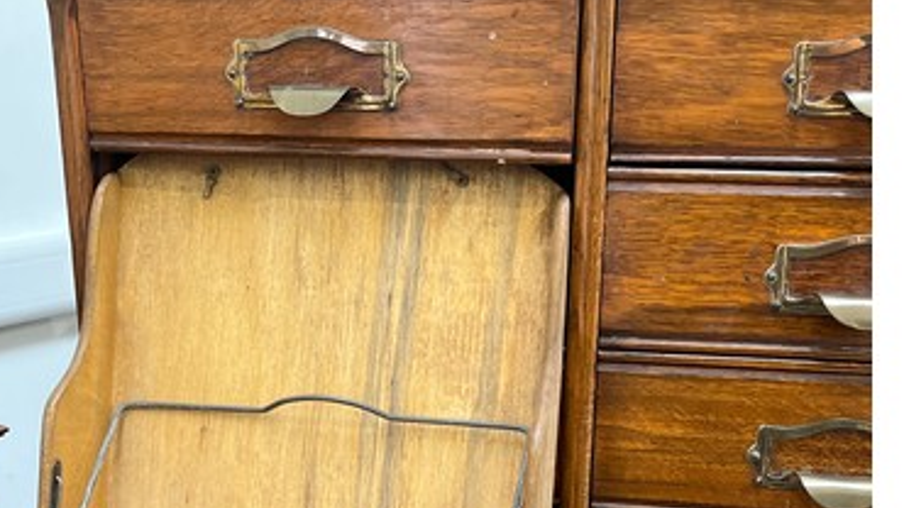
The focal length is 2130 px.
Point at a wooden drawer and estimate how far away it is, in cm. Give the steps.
Position in the image: (431, 25)
Opposite edges: (84, 59), (572, 64)
Size in pixels = sqrt((572 - 84)^2 + (64 - 59)^2) = 488 px
Real size ≈ 28.5 cm
Distance = focal length * real size / size in pixels = 2130 * 28.5 / 488 = 124.4 cm
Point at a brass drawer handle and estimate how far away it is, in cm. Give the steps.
Position in the image: (309, 89)
Opposite edges: (226, 74), (409, 76)
Size in pixels = sqrt((409 - 226)^2 + (76 - 74)^2) = 183 px
Real size ≈ 10.6 cm
Distance = focal length * real size / size in pixels = 2130 * 10.6 / 183 = 123.4 cm
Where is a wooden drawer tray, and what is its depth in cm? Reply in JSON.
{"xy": [311, 409], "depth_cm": 131.6}
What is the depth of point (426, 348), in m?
1.301
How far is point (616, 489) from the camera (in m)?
1.296
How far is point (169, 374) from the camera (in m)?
1.329
